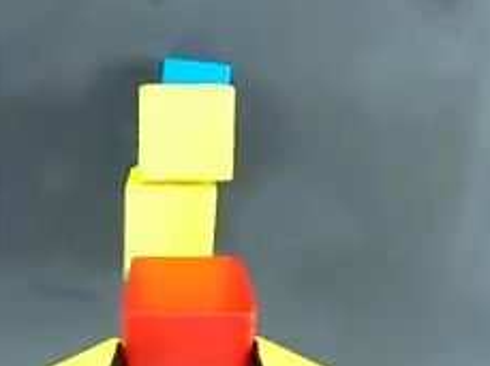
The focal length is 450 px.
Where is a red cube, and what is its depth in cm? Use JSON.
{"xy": [187, 332], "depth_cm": 10.0}
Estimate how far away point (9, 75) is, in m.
0.22
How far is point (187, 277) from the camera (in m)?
0.12
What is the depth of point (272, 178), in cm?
23.9
